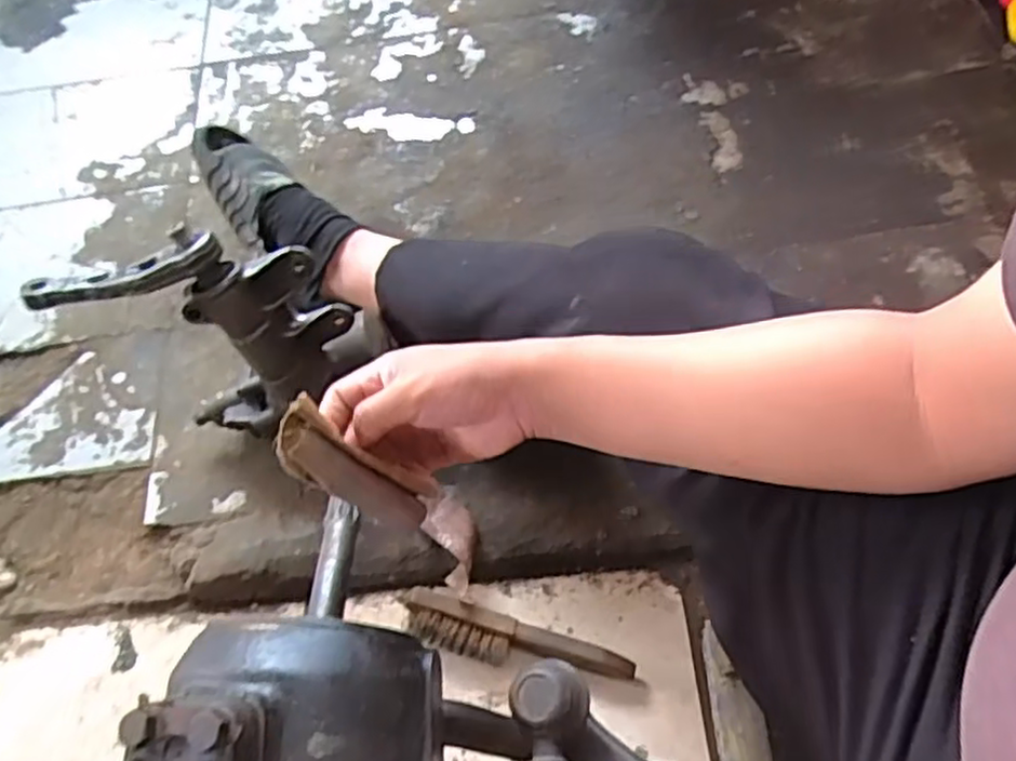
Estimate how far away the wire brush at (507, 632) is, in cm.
77.5
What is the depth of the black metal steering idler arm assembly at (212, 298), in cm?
77.4
